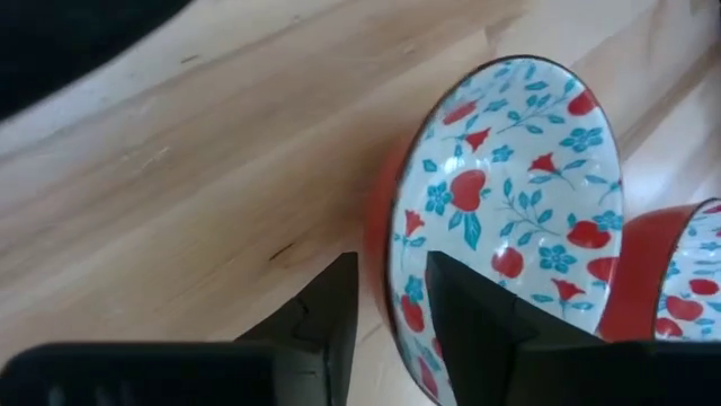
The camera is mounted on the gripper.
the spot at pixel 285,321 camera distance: 6.4 centimetres
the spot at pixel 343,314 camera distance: 7.1 centimetres
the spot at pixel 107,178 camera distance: 10.6 centimetres
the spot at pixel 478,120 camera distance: 14.4 centimetres
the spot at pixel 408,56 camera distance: 15.7 centimetres
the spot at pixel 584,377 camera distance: 4.4 centimetres
